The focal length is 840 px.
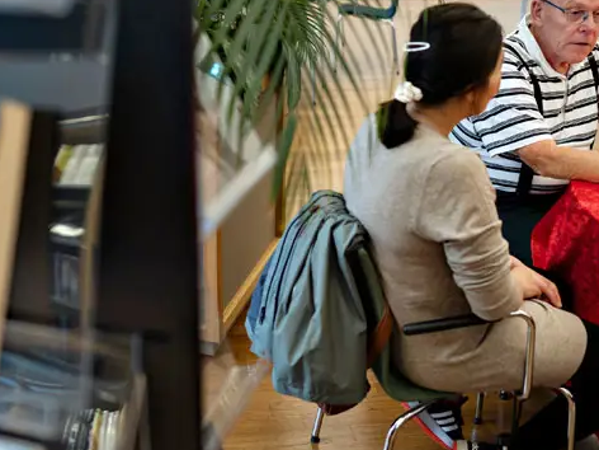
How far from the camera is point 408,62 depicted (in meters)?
1.74

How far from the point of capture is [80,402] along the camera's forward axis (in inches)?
25.9

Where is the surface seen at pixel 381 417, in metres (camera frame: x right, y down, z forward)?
(0.25, 0.60, 2.65)

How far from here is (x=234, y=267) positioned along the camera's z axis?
3.01m

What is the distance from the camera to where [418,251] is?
1741mm

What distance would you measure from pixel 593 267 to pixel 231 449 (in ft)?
3.71

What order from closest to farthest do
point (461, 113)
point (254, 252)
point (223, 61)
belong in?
point (223, 61) < point (461, 113) < point (254, 252)

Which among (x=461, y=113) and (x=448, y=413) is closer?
(x=461, y=113)

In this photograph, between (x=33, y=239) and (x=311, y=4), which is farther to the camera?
(x=311, y=4)

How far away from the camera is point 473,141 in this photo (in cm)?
254

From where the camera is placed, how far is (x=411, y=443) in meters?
2.52

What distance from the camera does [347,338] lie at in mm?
1761

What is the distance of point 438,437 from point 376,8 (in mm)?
1542

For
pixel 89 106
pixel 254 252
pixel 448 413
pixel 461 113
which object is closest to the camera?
pixel 89 106

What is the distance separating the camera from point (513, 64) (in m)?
2.43

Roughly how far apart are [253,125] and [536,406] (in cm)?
200

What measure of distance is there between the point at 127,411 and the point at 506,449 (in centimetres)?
150

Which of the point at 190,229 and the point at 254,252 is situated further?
the point at 254,252

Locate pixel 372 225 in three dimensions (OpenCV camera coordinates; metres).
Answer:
(0.15, 0.00, 1.75)

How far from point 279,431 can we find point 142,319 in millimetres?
1891

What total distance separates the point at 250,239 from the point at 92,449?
2.30 meters

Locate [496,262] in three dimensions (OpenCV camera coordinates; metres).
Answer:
(0.40, 0.08, 1.72)

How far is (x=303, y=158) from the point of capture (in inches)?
40.1
